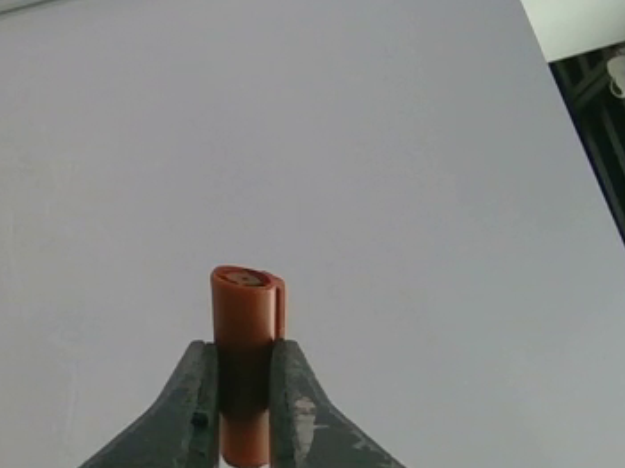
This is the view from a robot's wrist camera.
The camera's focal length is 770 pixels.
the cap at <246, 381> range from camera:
14.1 centimetres
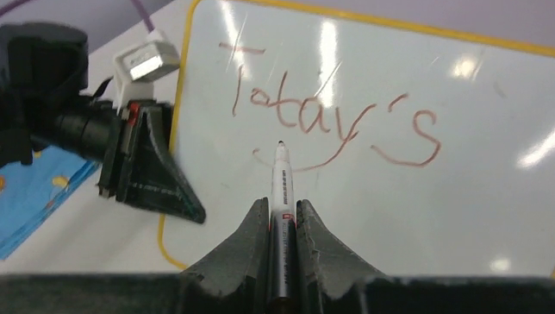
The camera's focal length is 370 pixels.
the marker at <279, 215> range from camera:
13.2 centimetres
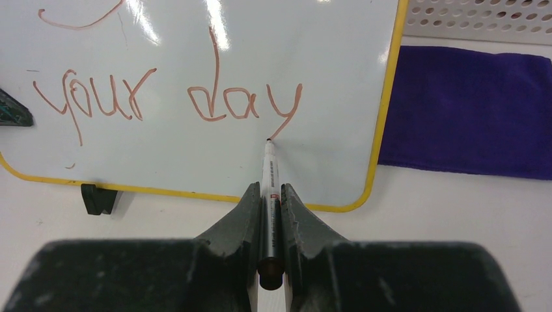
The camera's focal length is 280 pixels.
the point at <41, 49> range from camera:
21.8 centimetres
